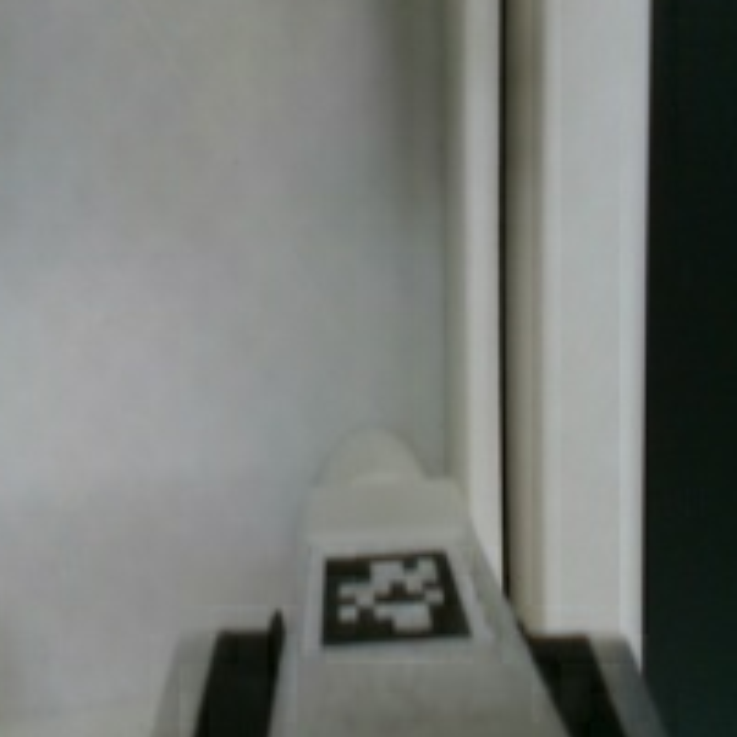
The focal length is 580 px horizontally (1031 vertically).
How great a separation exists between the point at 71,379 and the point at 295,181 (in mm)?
59

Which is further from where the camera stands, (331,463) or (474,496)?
(331,463)

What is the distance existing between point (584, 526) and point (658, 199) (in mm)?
53

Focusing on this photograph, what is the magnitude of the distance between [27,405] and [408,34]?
102mm

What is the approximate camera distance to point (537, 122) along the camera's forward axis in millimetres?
109

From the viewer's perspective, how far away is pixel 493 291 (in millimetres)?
111

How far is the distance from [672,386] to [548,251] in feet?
0.177

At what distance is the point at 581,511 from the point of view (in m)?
0.115

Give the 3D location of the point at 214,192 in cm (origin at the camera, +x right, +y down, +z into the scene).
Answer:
(-3.6, -2.3, 13.4)

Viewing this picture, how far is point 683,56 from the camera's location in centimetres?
13.7

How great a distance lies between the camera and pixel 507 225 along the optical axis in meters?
0.113

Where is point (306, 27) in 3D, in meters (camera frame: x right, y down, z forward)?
(-0.014, -0.044, 0.131)

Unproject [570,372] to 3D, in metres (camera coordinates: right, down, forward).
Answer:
(0.039, 0.000, 0.113)

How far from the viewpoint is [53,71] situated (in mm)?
131

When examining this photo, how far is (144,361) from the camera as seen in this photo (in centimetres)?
13.7

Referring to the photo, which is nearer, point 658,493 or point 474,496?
point 474,496

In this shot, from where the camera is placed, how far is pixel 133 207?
0.134 metres

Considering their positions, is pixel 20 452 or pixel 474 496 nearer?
pixel 474 496

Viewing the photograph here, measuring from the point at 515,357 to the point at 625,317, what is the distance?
2.1 centimetres

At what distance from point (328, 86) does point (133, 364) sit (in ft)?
0.193

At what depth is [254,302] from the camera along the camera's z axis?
137 millimetres
